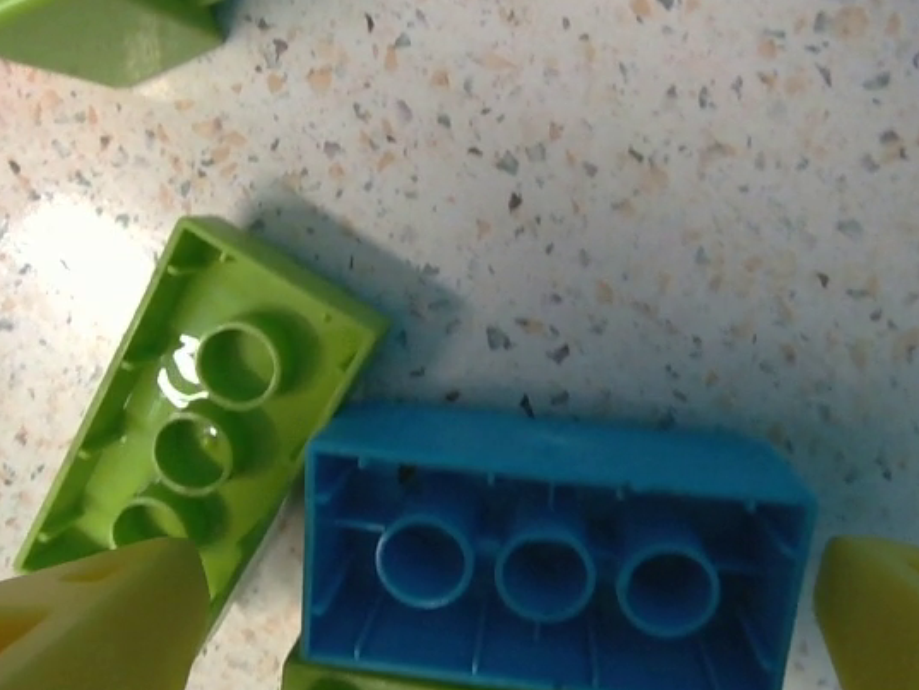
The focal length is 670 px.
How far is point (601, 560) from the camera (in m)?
0.092
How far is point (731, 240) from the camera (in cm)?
9.9
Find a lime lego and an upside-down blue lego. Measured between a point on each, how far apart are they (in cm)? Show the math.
Lime lego: at (207, 420), depth ≈ 9.6 cm
Upside-down blue lego: at (548, 555), depth ≈ 9.5 cm
Difference across the image ≈ 5.2 cm
Depth difference = 9.6 − 9.5 = 0.1 cm
Total distance = √(difference across the image² + depth difference²) = √(5.2² + 0.1²) = 5.2 cm
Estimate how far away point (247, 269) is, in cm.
9.6
